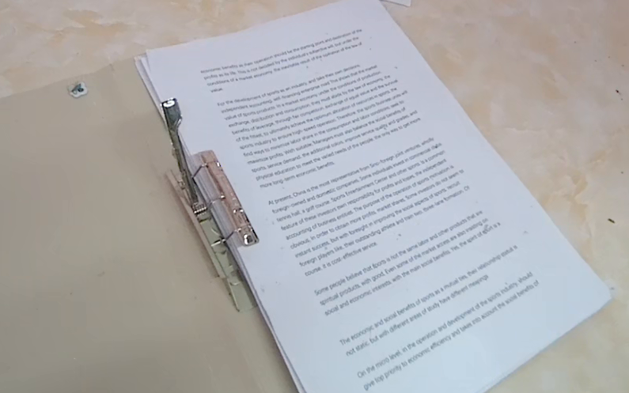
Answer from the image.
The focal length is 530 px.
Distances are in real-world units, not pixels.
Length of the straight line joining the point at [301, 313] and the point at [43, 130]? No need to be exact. 208 millimeters
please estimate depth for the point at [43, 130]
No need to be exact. 360 millimeters
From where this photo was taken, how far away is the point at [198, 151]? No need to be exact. 365 millimeters
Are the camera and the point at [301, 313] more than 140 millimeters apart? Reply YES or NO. YES
